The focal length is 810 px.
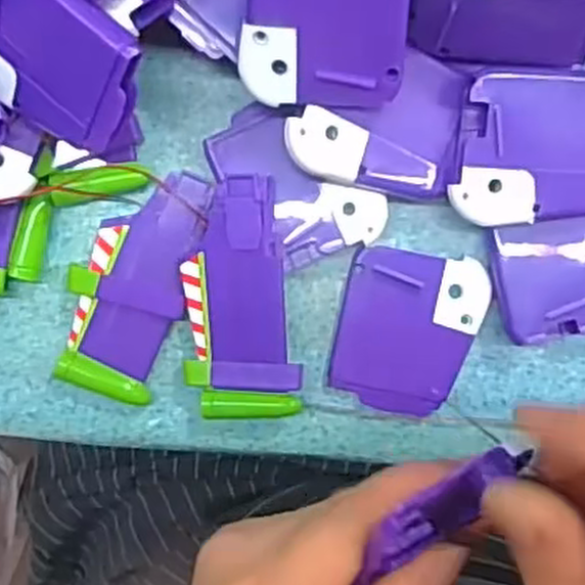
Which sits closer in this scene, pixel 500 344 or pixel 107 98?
pixel 107 98

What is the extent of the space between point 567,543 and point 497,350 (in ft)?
0.389

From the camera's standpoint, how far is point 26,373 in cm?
31.7

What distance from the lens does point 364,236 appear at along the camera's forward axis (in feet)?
0.979

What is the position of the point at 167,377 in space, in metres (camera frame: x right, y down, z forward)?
(-0.050, 0.034, 0.319)

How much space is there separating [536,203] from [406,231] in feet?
0.160

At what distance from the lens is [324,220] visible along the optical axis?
298 mm

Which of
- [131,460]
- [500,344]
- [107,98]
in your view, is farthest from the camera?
[131,460]

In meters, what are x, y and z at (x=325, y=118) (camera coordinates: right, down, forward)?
(0.011, -0.059, 0.278)

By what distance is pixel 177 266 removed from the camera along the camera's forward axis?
0.998ft

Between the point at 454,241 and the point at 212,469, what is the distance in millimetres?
219

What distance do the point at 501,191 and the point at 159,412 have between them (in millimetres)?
154

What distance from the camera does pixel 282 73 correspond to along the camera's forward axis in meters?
0.270

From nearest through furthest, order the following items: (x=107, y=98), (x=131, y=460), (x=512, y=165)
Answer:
(x=107, y=98) → (x=512, y=165) → (x=131, y=460)

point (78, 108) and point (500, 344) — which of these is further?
point (500, 344)

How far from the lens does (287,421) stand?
32.1cm

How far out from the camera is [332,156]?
0.282 metres

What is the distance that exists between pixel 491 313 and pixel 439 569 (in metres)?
0.111

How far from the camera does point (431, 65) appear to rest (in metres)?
0.294

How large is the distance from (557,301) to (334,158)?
0.320 ft

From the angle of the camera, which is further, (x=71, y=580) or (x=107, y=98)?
(x=71, y=580)

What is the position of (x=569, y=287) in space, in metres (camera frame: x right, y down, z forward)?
(0.100, -0.001, 0.301)

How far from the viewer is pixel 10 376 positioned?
1.043 feet
